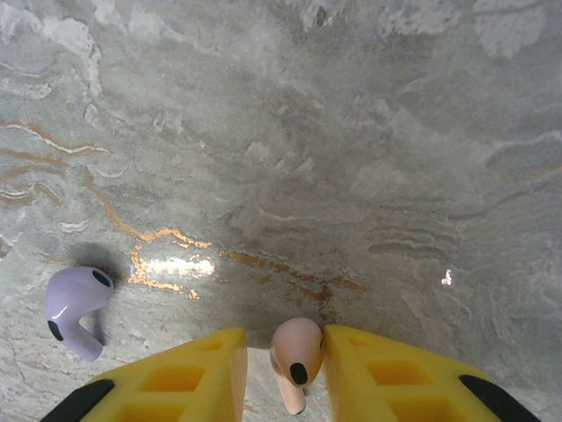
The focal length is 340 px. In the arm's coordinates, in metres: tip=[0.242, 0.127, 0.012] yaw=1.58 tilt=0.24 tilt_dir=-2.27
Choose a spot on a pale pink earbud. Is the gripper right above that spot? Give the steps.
Pale pink earbud: at (296, 356)
Spot straight below the gripper: (286, 341)
Error right in the picture ~ 0.004 m
Error up in the picture ~ 0.002 m
Picture right, in the arm's axes = (cos(yaw), sin(yaw)) = (cos(1.58), sin(1.58)) = (-0.009, 1.000)
Picture up, in the arm's axes = (-sin(yaw), cos(yaw)) = (-1.000, -0.009)
Move = error right * picture right + error up * picture up = 0.004 * (-0.009, 1.000) + 0.002 * (-1.000, -0.009) = (-0.002, 0.004) m
Target = tip + move = (0.242, 0.127) + (-0.002, 0.004) = (0.240, 0.131) m
Length of the move = sqrt((-0.002)**2 + 0.004**2) = 0.004 m
Lined up (within 0.02 m)? 0.004 < 0.02, so yes
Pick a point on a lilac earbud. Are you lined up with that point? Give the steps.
Lilac earbud: at (77, 309)
Spot straight below the gripper: (286, 341)
Error right in the picture ~ -0.054 m
Error up in the picture ~ 0.010 m
Picture right, in the arm's axes = (cos(yaw), sin(yaw)) = (cos(1.58), sin(1.58)) = (-0.009, 1.000)
Picture up, in the arm's axes = (-sin(yaw), cos(yaw)) = (-1.000, -0.009)
Move = error right * picture right + error up * picture up = -0.054 * (-0.009, 1.000) + 0.010 * (-1.000, -0.009) = (-0.010, -0.054) m
Target = tip + move = (0.242, 0.127) + (-0.010, -0.054) = (0.232, 0.073) m
Length of the move = sqrt((-0.010)**2 + (-0.054)**2) = 0.055 m
Lined up (within 0.02 m)? 0.055 >= 0.02, so no
